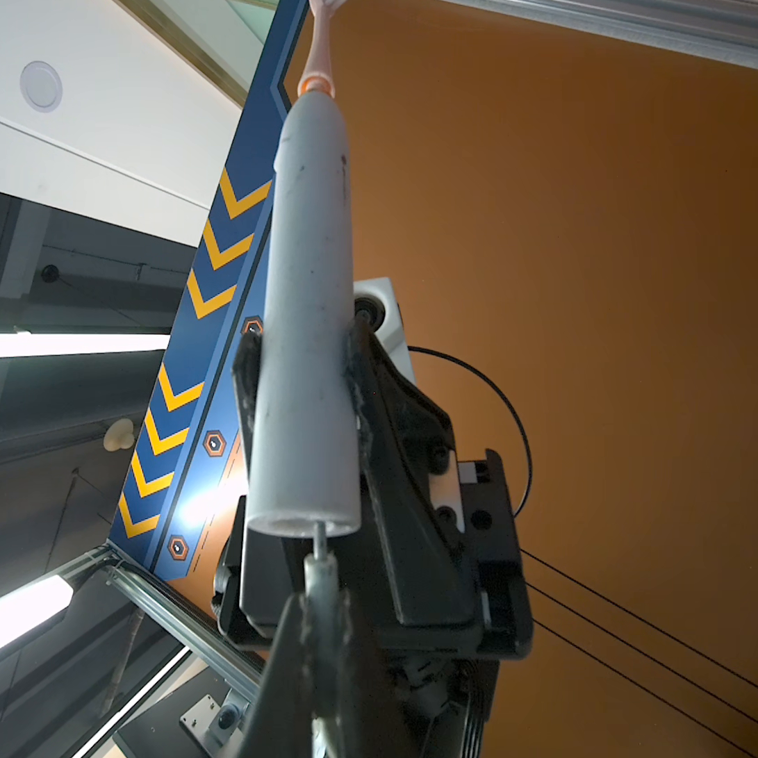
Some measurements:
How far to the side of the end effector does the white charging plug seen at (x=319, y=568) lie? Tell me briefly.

Something like 0.2 cm to the left.

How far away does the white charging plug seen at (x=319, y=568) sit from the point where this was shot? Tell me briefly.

Looks like 9.5 cm.

